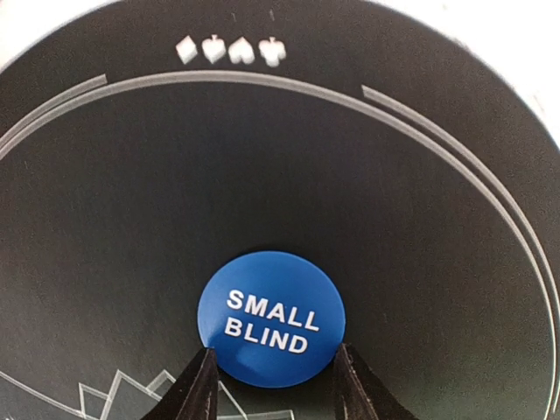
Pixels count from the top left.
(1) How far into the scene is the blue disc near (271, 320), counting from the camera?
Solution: 0.092 m
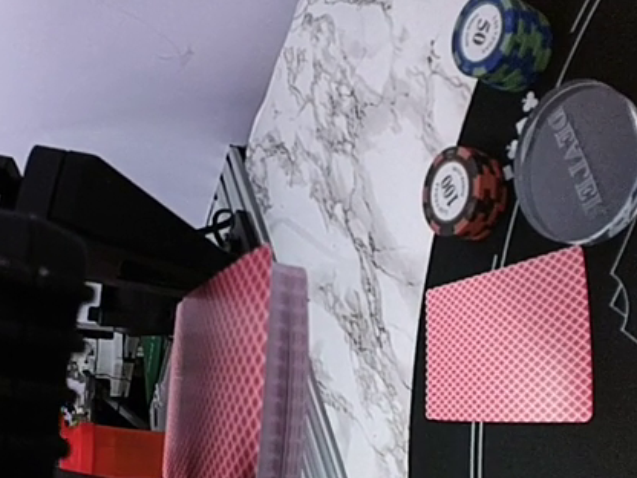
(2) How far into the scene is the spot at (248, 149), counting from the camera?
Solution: 0.569 m
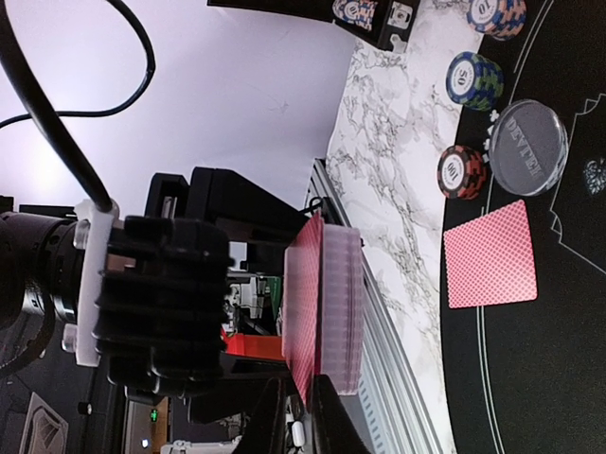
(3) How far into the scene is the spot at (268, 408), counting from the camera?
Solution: 0.073 m
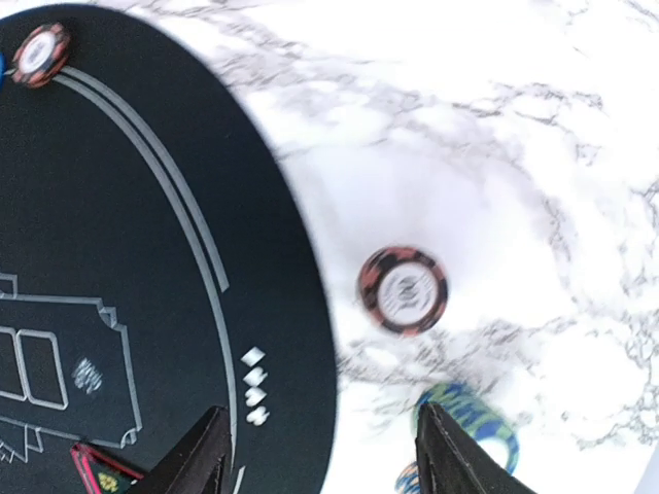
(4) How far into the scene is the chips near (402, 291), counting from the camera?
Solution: 0.152 m
